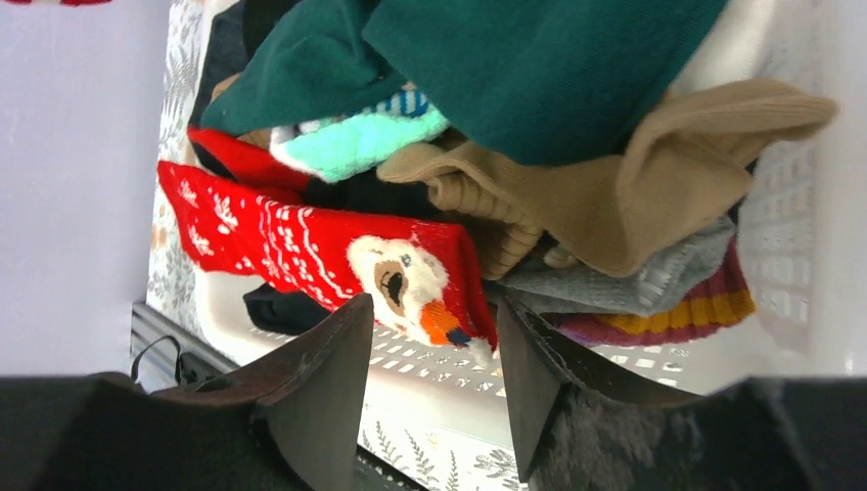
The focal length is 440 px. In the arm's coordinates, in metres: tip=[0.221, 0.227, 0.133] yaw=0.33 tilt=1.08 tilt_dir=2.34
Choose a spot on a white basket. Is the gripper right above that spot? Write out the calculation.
White basket: at (793, 286)
Where the gripper would land: (451, 303)
Offset right in the picture: about 0.095 m
Offset up in the picture: about 0.006 m
Picture right, in the arm's axes = (cos(yaw), sin(yaw)) = (cos(0.33), sin(0.33)) = (0.946, 0.324)
Picture up, in the arm's axes = (-sin(yaw), cos(yaw)) = (-0.324, 0.946)
Move = offset right * picture right + offset up * picture up = 0.095 * (0.946, 0.324) + 0.006 * (-0.324, 0.946) = (0.088, 0.036) m
Goal = tip + move = (0.221, 0.227) + (0.088, 0.036) = (0.309, 0.263) m
Distance to move = sqrt(0.088^2 + 0.036^2) = 0.095 m
Lined up (within 0.02 m)? 0.095 >= 0.02, so no
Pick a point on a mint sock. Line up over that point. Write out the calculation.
Mint sock: at (352, 143)
Where the gripper would land: (451, 303)
Offset right in the picture: about -0.040 m
Offset up in the picture: about 0.062 m
Picture right, in the arm's axes = (cos(yaw), sin(yaw)) = (cos(0.33), sin(0.33)) = (0.946, 0.324)
Picture up, in the arm's axes = (-sin(yaw), cos(yaw)) = (-0.324, 0.946)
Move = offset right * picture right + offset up * picture up = -0.040 * (0.946, 0.324) + 0.062 * (-0.324, 0.946) = (-0.058, 0.046) m
Goal = tip + move = (0.221, 0.227) + (-0.058, 0.046) = (0.163, 0.273) m
Distance to move = sqrt((-0.058)^2 + 0.046^2) = 0.074 m
Lined up before moving (within 0.02 m)? 0.074 >= 0.02, so no
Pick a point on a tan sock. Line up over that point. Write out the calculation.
Tan sock: at (633, 194)
Where the gripper would land: (451, 303)
Offset right in the picture: about 0.064 m
Offset up in the picture: about 0.031 m
Picture right, in the arm's axes = (cos(yaw), sin(yaw)) = (cos(0.33), sin(0.33)) = (0.946, 0.324)
Picture up, in the arm's axes = (-sin(yaw), cos(yaw)) = (-0.324, 0.946)
Move = offset right * picture right + offset up * picture up = 0.064 * (0.946, 0.324) + 0.031 * (-0.324, 0.946) = (0.051, 0.050) m
Goal = tip + move = (0.221, 0.227) + (0.051, 0.050) = (0.272, 0.277) m
Distance to move = sqrt(0.051^2 + 0.050^2) = 0.071 m
Lined up before moving (within 0.02 m)? 0.071 >= 0.02, so no
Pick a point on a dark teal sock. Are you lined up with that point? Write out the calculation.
Dark teal sock: at (533, 71)
Where the gripper would land: (451, 303)
Offset right in the picture: about 0.041 m
Offset up in the picture: about 0.066 m
Picture right, in the arm's axes = (cos(yaw), sin(yaw)) = (cos(0.33), sin(0.33)) = (0.946, 0.324)
Picture up, in the arm's axes = (-sin(yaw), cos(yaw)) = (-0.324, 0.946)
Move = offset right * picture right + offset up * picture up = 0.041 * (0.946, 0.324) + 0.066 * (-0.324, 0.946) = (0.017, 0.076) m
Goal = tip + move = (0.221, 0.227) + (0.017, 0.076) = (0.238, 0.303) m
Distance to move = sqrt(0.017^2 + 0.076^2) = 0.078 m
Lined up (within 0.02 m)? 0.078 >= 0.02, so no
